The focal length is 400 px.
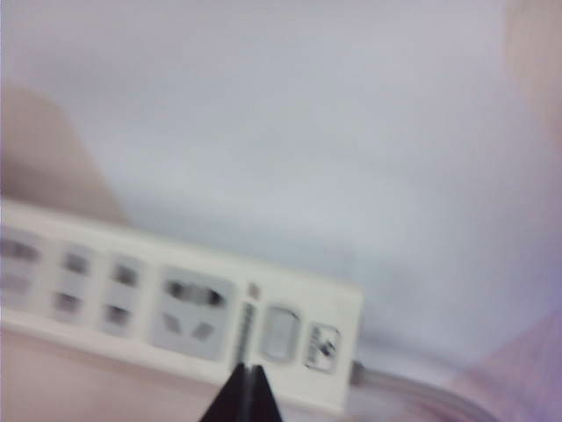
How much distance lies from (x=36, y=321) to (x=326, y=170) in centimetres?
15.1

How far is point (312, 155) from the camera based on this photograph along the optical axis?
0.687ft

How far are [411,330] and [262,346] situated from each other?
0.264 ft

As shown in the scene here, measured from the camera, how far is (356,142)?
20.9cm

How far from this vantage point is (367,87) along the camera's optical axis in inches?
8.30

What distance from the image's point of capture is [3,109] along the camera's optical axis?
0.21 m

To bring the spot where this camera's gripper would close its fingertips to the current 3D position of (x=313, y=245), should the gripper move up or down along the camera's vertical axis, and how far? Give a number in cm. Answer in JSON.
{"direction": "up", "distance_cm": 2.0}

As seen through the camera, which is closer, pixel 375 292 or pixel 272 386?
pixel 272 386

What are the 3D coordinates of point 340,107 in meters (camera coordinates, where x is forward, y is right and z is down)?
(0.210, 0.027, -0.055)

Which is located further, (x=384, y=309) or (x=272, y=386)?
(x=384, y=309)

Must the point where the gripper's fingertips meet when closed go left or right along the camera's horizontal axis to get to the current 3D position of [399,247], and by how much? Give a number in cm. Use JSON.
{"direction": "right", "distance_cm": 6.7}

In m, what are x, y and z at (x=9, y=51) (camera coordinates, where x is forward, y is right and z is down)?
(0.216, -0.152, -0.087)

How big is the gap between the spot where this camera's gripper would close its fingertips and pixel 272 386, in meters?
0.08

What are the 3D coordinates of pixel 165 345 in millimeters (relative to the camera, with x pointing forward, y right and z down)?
(172, -53, 57)

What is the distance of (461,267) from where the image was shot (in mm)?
204

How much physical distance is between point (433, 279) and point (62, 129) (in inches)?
8.24

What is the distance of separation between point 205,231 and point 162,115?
0.216ft

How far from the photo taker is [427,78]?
0.21 metres

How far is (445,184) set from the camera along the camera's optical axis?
0.679ft

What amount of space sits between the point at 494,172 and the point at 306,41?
4.73 inches

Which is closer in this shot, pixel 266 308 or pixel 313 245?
pixel 266 308

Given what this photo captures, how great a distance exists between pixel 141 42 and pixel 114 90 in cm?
2.9

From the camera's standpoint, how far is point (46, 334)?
6.88 inches

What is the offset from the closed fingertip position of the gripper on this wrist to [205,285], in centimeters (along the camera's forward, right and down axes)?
(7.7, -2.7, -0.6)

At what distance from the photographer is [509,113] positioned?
8.22 inches
